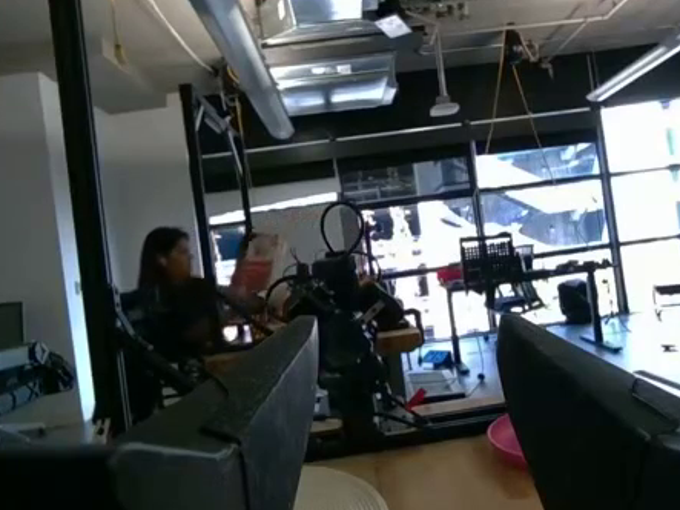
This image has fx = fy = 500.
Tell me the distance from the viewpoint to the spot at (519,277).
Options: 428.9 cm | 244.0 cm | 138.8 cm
428.9 cm
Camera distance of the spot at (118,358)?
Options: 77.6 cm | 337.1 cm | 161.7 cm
77.6 cm
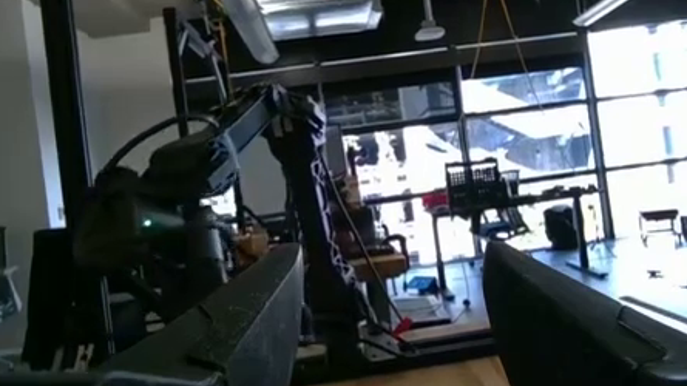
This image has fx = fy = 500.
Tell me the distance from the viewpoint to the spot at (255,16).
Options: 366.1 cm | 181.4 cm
366.1 cm
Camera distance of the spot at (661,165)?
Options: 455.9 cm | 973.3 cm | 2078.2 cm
455.9 cm
